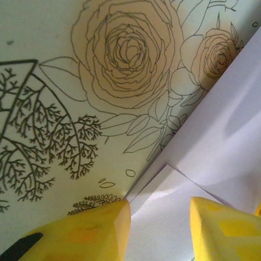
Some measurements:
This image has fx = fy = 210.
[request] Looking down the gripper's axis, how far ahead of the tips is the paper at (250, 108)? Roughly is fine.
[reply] approx. 4 cm
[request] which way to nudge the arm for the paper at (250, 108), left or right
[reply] right
